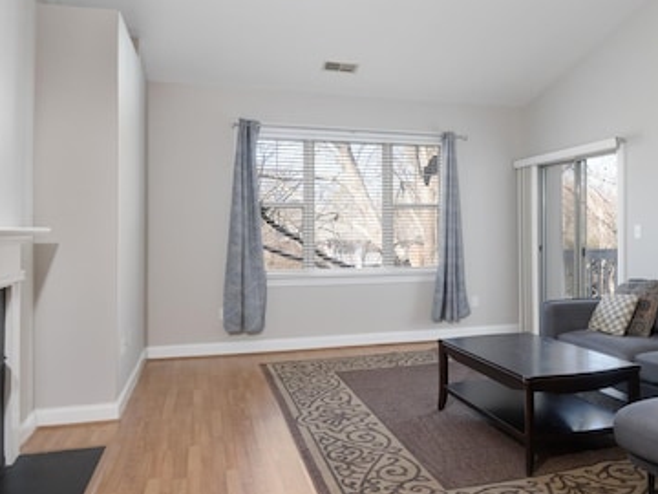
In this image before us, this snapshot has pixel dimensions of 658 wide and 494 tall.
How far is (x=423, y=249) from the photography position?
6165 millimetres

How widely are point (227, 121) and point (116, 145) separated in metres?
1.98

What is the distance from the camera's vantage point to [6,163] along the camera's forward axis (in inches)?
128

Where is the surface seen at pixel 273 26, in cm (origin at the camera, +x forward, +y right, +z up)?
(477, -40, 172)

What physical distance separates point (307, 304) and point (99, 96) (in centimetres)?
276

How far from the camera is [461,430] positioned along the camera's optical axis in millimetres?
3255

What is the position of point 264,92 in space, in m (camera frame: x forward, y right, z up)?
(5.78, -0.57, 1.46)

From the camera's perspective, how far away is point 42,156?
12.5 ft

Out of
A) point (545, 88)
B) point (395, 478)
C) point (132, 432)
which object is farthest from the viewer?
point (545, 88)

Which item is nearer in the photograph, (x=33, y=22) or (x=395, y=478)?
(x=395, y=478)

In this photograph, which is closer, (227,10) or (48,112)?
(48,112)

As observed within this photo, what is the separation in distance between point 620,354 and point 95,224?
3268 mm

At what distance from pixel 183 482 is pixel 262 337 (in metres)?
2.99

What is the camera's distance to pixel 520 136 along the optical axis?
625cm

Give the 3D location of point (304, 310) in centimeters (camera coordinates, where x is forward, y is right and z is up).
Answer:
(588, -20, -61)

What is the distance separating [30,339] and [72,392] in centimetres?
40

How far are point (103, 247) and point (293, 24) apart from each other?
7.26 ft

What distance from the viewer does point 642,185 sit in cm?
440

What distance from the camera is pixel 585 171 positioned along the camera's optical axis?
17.6 ft

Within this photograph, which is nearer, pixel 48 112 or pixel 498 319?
pixel 48 112

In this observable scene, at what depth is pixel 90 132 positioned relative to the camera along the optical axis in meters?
3.86

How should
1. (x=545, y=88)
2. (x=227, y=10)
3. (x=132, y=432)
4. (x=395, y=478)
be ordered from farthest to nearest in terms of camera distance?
1. (x=545, y=88)
2. (x=227, y=10)
3. (x=132, y=432)
4. (x=395, y=478)

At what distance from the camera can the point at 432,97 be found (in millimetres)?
5977
